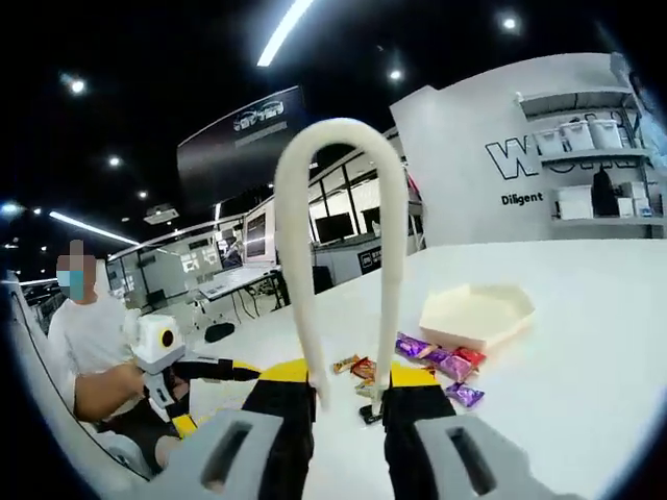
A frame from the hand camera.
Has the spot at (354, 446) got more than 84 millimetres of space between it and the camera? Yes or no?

yes

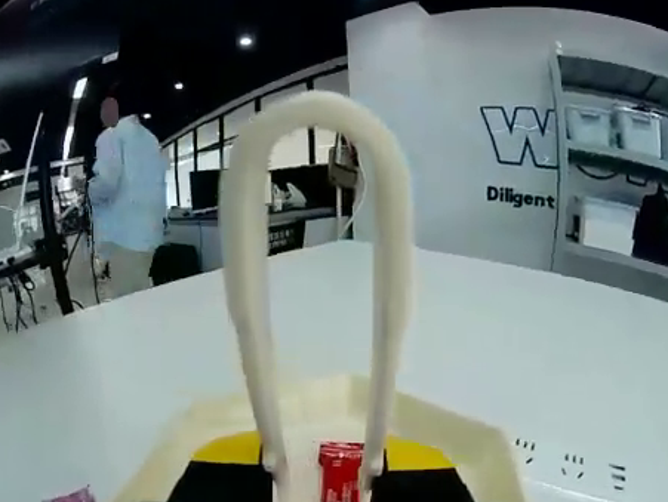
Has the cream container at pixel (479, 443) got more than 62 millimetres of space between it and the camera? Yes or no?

yes

